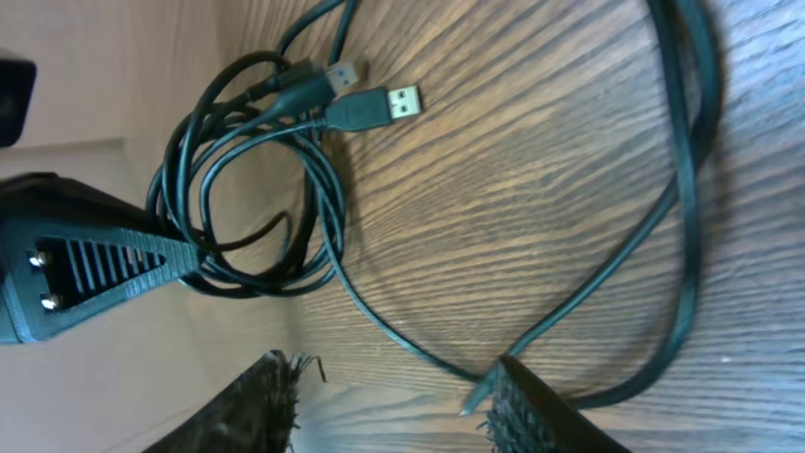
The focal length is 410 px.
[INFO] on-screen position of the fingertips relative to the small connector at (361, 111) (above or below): Below
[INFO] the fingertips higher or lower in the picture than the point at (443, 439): Higher
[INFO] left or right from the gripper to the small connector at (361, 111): Left
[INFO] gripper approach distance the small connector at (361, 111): 12.0 cm
